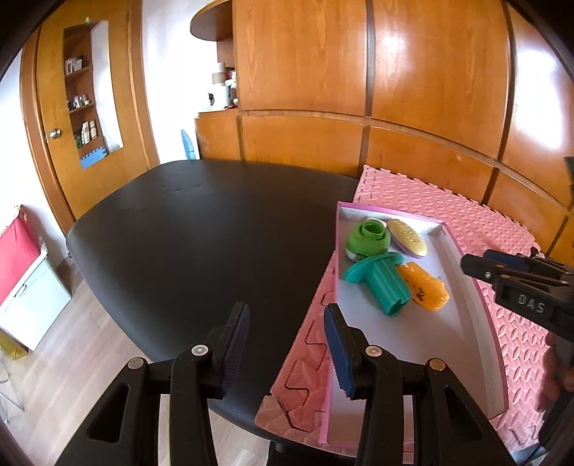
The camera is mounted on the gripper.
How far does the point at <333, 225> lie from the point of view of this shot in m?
0.369 meters
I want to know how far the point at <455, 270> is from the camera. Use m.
0.247 meters
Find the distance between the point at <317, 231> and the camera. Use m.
0.356 meters
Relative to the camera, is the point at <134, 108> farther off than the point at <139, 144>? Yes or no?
No
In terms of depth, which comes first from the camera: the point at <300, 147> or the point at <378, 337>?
The point at <378, 337>
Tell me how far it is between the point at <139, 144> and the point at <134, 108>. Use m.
0.322 meters
